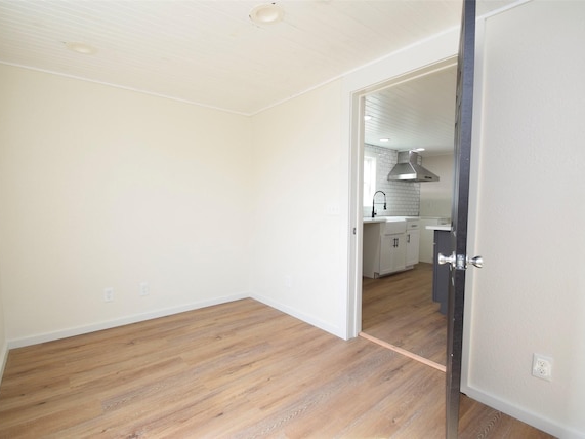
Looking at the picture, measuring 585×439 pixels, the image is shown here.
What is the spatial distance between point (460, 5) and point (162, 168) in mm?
2731

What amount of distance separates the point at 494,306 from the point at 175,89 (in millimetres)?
3088

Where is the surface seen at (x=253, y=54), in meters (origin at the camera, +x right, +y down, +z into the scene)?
(-0.29, -1.21, 2.20)

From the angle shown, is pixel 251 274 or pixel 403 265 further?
pixel 403 265

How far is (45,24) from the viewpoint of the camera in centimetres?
179

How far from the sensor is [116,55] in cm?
218

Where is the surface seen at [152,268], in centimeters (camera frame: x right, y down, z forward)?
(-145, 50, 304)

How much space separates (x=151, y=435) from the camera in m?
1.53

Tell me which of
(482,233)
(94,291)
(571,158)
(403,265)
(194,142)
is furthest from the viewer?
(403,265)

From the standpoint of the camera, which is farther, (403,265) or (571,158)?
(403,265)

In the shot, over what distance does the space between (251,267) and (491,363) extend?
104 inches

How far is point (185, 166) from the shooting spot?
10.6 feet

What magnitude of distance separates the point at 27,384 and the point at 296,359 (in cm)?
183

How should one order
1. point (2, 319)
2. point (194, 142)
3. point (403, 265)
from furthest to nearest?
point (403, 265), point (194, 142), point (2, 319)

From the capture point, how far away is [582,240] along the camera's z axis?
59.2 inches

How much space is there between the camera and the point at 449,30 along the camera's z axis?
1.92 metres

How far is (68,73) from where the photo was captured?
2471 mm

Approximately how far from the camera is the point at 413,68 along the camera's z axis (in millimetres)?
2109

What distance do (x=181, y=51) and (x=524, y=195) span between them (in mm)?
2360

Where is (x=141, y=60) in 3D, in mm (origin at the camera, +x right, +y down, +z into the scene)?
(-1155, -1218, 2251)

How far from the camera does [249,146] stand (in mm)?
3734

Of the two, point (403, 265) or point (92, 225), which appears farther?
point (403, 265)

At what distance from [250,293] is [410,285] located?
232cm
